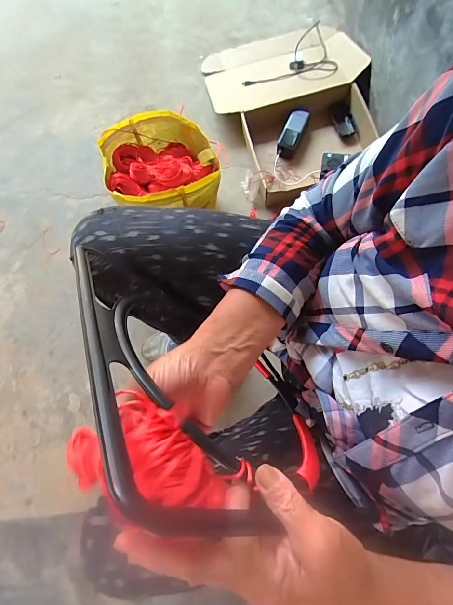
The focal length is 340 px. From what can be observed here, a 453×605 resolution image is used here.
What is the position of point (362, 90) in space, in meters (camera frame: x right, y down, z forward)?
(0.363, -0.565, 0.906)

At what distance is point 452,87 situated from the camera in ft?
0.76

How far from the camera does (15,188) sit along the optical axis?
3.291ft

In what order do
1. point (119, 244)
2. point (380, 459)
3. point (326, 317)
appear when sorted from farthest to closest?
point (119, 244) → point (326, 317) → point (380, 459)

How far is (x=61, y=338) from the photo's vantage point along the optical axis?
3.025 ft

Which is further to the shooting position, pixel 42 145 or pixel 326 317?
pixel 42 145

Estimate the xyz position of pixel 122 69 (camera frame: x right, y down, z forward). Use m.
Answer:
(-0.314, -0.704, 1.027)

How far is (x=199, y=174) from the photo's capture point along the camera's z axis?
0.76 m

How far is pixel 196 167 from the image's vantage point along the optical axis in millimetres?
772

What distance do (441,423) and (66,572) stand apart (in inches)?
37.64

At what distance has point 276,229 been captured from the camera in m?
0.38

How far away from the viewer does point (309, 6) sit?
3.393 ft

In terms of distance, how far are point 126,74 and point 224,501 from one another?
118.9cm

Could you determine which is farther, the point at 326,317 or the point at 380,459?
the point at 326,317

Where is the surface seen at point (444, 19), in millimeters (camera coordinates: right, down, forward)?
(394, -512, 615)

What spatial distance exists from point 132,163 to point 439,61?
2.094ft

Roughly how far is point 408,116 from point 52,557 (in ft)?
3.55

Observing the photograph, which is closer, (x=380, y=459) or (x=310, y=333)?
(x=380, y=459)

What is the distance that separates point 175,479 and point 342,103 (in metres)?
1.03

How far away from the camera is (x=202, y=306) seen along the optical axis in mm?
474

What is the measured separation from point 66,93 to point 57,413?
988 mm

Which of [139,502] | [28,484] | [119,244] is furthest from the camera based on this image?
[28,484]

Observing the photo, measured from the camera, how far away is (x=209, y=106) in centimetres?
101.7
